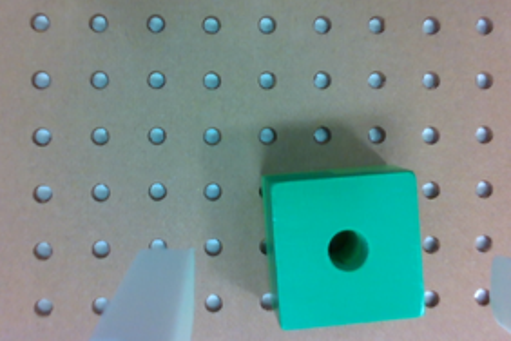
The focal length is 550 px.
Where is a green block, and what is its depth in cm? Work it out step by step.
Position in the image: (345, 254)
Edges: (267, 254), (418, 240)
Apparent span = √((418 − 267)² + (254 − 240)²) = 152 px
Actual span ≈ 6.1 cm
Distance = focal length × actual span / apparent span = 550 × 6.1 / 152 = 22.1 cm
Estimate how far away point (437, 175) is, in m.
0.254
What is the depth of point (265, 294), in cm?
25.1
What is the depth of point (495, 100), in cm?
25.6
